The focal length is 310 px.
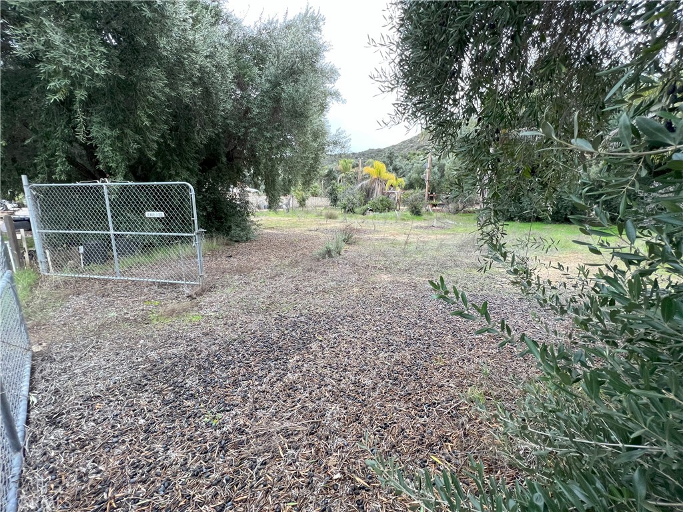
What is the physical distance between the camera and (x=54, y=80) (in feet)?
12.2

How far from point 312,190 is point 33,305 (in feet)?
63.0

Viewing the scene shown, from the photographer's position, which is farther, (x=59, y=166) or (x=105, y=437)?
(x=59, y=166)

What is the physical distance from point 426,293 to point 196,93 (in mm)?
5195

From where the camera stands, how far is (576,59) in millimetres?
1206

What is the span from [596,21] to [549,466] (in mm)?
1698

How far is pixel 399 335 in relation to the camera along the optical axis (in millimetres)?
3133

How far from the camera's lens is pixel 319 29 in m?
7.02

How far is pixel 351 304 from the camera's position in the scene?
3.99 meters

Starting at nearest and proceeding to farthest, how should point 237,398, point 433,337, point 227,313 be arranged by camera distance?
point 237,398, point 433,337, point 227,313

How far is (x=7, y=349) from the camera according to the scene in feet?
6.73

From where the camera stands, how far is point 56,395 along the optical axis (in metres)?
2.15

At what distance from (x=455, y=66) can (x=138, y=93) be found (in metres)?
4.98

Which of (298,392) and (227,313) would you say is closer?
(298,392)

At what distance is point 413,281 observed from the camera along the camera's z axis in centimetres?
507

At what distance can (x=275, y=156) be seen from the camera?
26.1 feet

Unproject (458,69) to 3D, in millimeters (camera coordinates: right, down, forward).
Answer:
(507, -810, 1327)

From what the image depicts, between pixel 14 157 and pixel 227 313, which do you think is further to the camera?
pixel 14 157

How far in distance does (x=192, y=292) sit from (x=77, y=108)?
2922mm

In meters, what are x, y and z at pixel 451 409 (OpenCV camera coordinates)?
(0.72, 1.01, 2.02)

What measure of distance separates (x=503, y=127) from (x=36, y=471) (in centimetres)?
282

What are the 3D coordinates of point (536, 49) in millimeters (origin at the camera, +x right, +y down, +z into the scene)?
(793, -840, 1247)

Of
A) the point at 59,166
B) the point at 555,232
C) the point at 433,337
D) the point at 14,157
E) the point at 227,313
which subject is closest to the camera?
the point at 433,337
